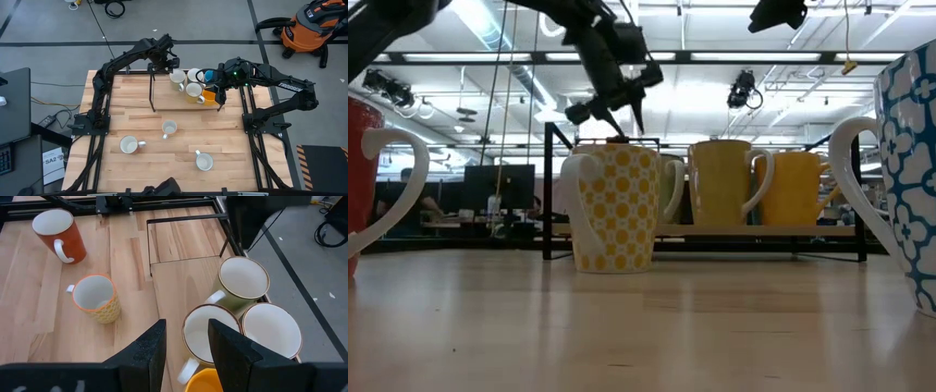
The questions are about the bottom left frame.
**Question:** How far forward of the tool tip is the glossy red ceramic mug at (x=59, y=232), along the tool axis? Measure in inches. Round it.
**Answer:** around 13 inches

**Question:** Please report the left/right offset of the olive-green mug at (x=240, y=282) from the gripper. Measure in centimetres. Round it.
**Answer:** right: 11 centimetres

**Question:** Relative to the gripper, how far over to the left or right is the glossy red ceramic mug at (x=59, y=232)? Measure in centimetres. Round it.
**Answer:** left: 27 centimetres

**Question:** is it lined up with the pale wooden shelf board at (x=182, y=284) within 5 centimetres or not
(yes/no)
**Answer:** no

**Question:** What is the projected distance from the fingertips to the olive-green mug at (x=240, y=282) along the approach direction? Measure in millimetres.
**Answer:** around 212 millimetres

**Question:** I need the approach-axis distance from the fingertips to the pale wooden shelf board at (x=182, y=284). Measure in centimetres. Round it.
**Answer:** around 33 centimetres

